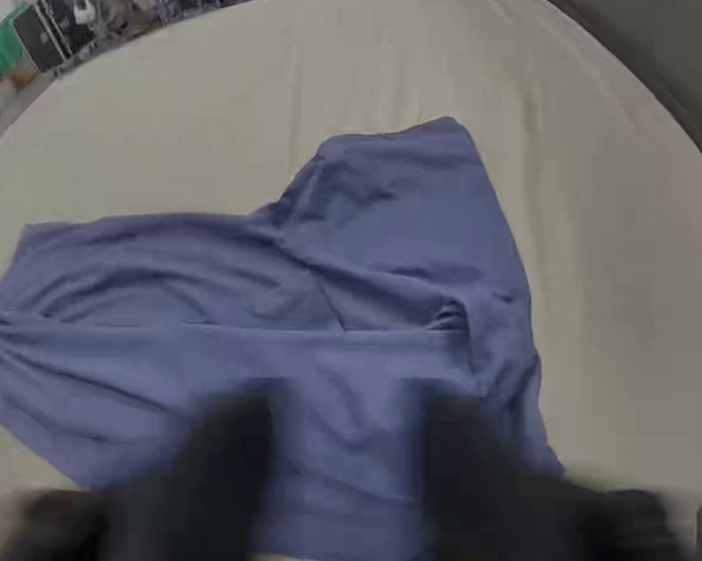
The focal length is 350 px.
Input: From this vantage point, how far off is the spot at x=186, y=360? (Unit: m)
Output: It's 0.236 metres away.
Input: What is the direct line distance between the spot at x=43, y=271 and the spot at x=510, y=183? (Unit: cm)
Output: Roughly 53.7 centimetres.
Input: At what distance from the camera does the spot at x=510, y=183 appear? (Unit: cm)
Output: That's 29.8 centimetres.
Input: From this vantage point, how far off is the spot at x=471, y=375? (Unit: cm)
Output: The camera is 20.5 centimetres from the spot at x=471, y=375.
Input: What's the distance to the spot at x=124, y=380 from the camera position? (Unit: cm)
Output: I'd estimate 23.0 centimetres.
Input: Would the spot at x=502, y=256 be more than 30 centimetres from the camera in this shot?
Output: no
